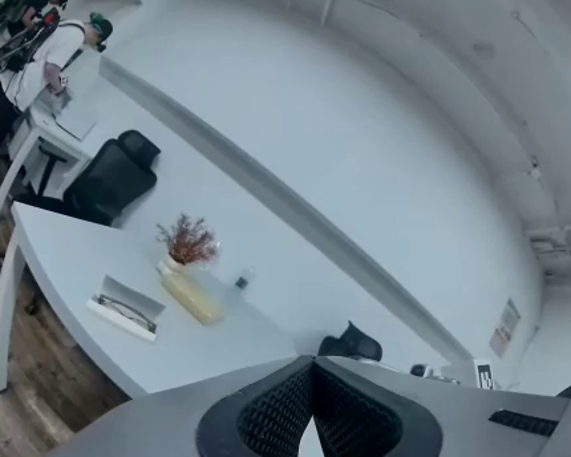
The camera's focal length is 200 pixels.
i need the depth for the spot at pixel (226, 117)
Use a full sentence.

The range from the camera to the spot at pixel (226, 117) is 1.29m.

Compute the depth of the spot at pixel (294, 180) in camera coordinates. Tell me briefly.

The scene depth at the spot at pixel (294, 180) is 1.24m.

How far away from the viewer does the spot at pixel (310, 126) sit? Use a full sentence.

The z-distance from the camera to the spot at pixel (310, 126) is 1.31m.

